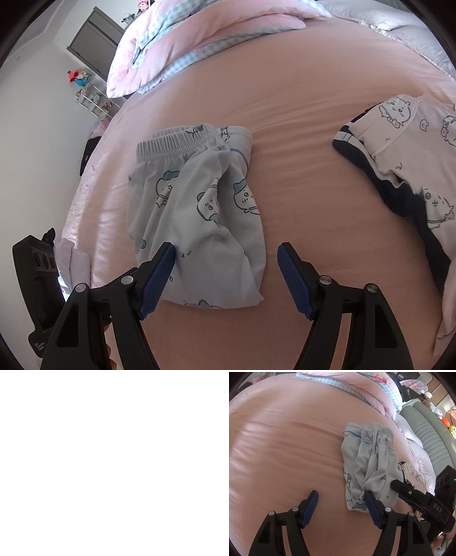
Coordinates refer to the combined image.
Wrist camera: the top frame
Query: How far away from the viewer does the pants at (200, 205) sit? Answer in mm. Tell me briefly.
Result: Around 112 mm.
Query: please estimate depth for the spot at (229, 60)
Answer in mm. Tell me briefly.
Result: 375 mm, roughly.
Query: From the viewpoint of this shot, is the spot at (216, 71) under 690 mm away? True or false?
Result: true
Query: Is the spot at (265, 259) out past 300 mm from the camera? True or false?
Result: false
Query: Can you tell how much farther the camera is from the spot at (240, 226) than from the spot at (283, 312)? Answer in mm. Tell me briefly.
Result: The spot at (240, 226) sits 34 mm further back.
